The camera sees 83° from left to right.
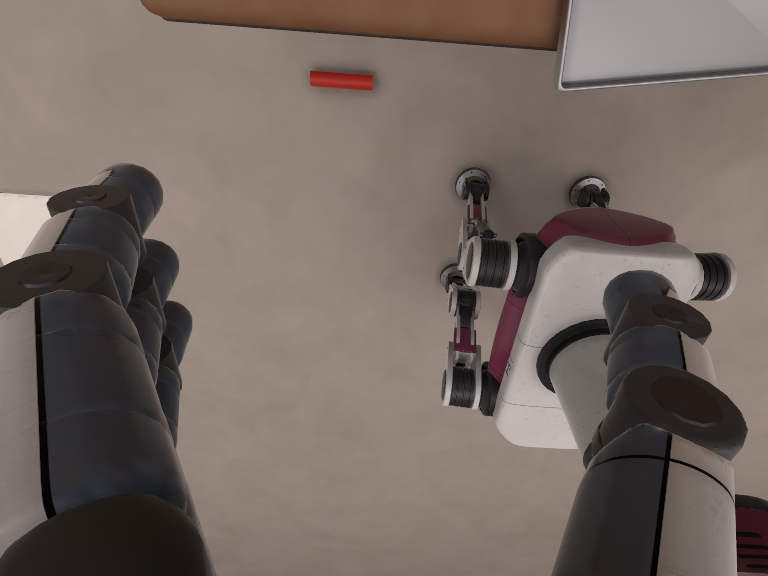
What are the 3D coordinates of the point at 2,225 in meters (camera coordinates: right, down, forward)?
(-1.147, -0.188, 1.299)

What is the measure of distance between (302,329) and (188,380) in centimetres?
53.8

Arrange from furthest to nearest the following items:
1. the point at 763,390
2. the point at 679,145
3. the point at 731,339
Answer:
the point at 763,390 → the point at 731,339 → the point at 679,145

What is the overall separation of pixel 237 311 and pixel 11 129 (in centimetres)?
77.2

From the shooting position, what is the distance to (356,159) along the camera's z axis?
1.173 metres

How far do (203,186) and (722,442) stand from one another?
1319mm

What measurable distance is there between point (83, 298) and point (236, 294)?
1.439m

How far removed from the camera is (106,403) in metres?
0.051

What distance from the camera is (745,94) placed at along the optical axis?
3.494ft

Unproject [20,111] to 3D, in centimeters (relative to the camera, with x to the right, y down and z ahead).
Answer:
(-94.0, -45.6, 111.7)

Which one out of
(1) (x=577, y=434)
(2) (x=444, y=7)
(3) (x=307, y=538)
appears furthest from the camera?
(3) (x=307, y=538)

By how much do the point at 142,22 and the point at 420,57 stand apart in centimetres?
65.1

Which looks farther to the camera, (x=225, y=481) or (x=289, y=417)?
(x=225, y=481)

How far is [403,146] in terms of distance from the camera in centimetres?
115.1

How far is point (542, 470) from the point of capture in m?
1.962

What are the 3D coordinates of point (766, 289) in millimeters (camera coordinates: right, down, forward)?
(1229, 5, 1388)

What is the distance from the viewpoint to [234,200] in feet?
4.088

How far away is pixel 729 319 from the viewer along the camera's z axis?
1458 mm

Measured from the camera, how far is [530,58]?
3.375 ft

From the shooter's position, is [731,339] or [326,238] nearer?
[326,238]

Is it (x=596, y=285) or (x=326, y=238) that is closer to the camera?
(x=596, y=285)

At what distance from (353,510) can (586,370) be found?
183.7 centimetres

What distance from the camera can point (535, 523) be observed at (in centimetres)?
222.2
